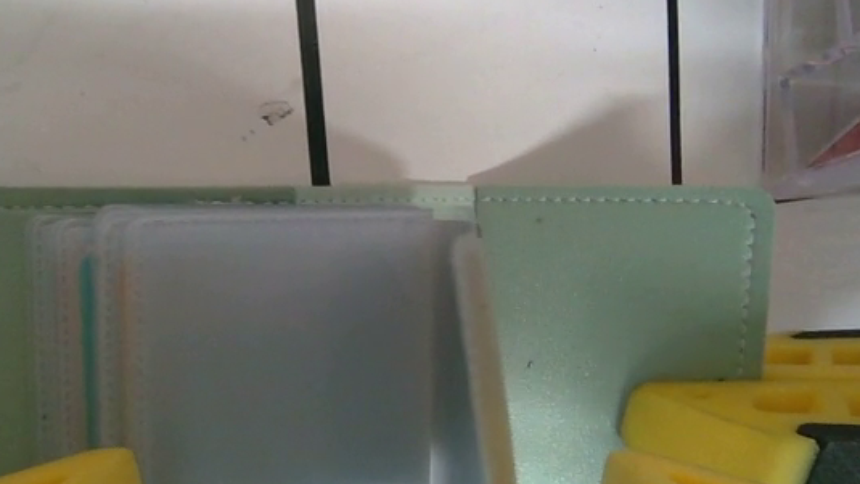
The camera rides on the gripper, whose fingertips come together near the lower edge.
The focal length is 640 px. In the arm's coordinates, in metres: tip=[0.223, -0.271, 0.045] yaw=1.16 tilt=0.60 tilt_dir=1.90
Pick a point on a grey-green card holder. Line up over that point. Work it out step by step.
Grey-green card holder: pixel (605, 341)
Where the gripper would land: (310, 427)
Gap right in the image ≈ 0.064 m
Gap up in the image ≈ 0.011 m
Image right, in the arm's axes = (cos(yaw), sin(yaw)) = (cos(1.16), sin(1.16)) = (0.399, 0.917)
Image up, in the arm's axes = (-sin(yaw), cos(yaw)) = (-0.917, 0.399)
Move = gap right × image right + gap up × image up = 0.064 × (0.399, 0.917) + 0.011 × (-0.917, 0.399) = (0.015, 0.063) m
New position = tip + move = (0.223, -0.271) + (0.015, 0.063) = (0.238, -0.208) m
Length of the move = √(0.015² + 0.063²) = 0.065 m
Lined up before the move (within 0.02 m)? 0.065 ≥ 0.02, so no
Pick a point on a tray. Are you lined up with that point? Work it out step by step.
Tray: pixel (823, 21)
Where the gripper would land: (310, 427)
Gap right in the image ≈ 0.143 m
Gap up in the image ≈ 0.088 m
Image right, in the arm's axes = (cos(yaw), sin(yaw)) = (cos(1.16), sin(1.16)) = (0.399, 0.917)
Image up, in the arm's axes = (-sin(yaw), cos(yaw)) = (-0.917, 0.399)
Move = gap right × image right + gap up × image up = 0.143 × (0.399, 0.917) + 0.088 × (-0.917, 0.399) = (-0.024, 0.166) m
New position = tip + move = (0.223, -0.271) + (-0.024, 0.166) = (0.199, -0.105) m
Length of the move = √((-0.024)² + 0.166²) = 0.168 m
Lined up (within 0.02 m)? 0.168 ≥ 0.02, so no
